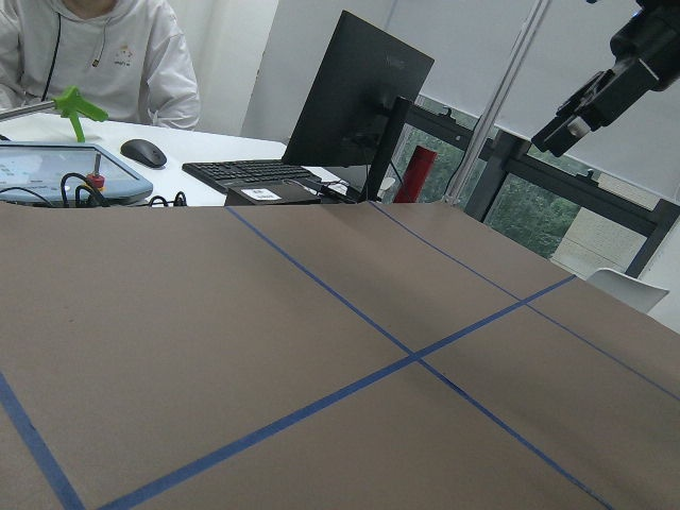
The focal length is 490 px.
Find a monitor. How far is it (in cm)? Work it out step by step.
Location: (369, 69)
Endpoints: (332, 166), (388, 34)
Size in pixels = √((388 − 332)² + (166 − 34)²) = 143 px
Actual size ≈ 31.3 cm
Distance from the camera = focal length × actual size ÷ size in pixels = 490 × 31.3 ÷ 143 = 107.3 cm
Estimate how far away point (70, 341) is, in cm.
41.7
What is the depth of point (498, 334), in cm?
74.8
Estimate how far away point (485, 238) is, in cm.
122.4
